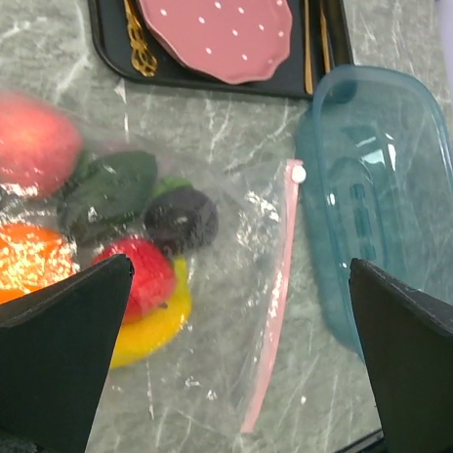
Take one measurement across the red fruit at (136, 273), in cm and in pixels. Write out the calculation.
Real span: about 6.0 cm
Endpoints: (120, 241), (154, 307)
Span in pixels = sqrt((154 - 120)^2 + (307 - 241)^2) = 74 px
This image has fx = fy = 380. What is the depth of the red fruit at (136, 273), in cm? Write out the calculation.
Distance = focal length * real span / span in pixels = 380 * 6.0 / 74 = 30.8 cm
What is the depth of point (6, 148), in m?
0.25
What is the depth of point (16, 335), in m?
0.08
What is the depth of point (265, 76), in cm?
43.3
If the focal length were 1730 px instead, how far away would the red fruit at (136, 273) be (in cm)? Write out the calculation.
Distance = focal length * real span / span in pixels = 1730 * 6.0 / 74 = 140.3 cm
